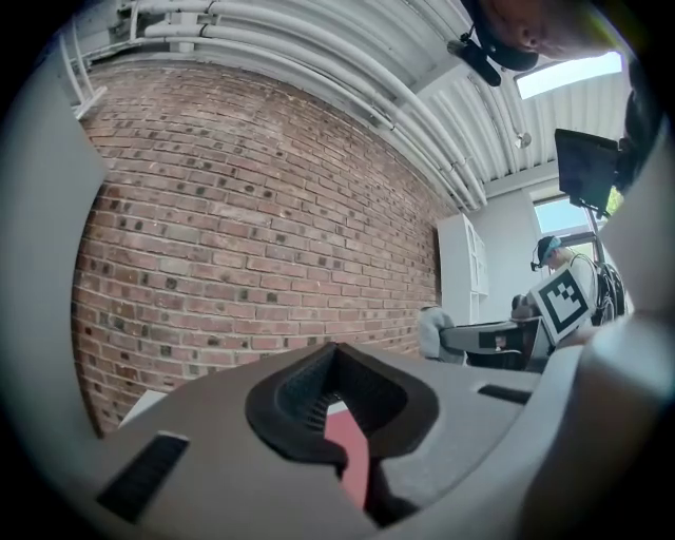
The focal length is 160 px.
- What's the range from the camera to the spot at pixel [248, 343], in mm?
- 505 millimetres
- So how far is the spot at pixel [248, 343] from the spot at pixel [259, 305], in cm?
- 14.8 centimetres
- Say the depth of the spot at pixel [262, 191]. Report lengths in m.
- 0.591 metres
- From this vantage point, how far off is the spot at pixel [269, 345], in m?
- 0.544 metres
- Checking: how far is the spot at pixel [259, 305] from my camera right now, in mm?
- 549 millimetres
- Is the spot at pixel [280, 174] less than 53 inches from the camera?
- yes
